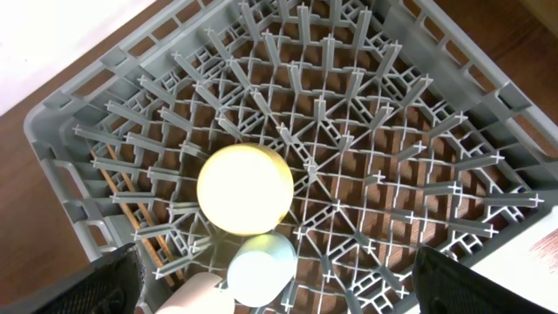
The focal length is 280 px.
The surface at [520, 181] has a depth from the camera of 35.1 centimetres.
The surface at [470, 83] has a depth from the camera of 33.4 centimetres.
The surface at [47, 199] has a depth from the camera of 46.3 centimetres.
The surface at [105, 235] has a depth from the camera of 36.2 centimetres.
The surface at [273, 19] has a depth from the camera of 43.1 centimetres.
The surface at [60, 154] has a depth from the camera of 38.4 centimetres.
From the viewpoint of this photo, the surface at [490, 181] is 35.8 centimetres away.
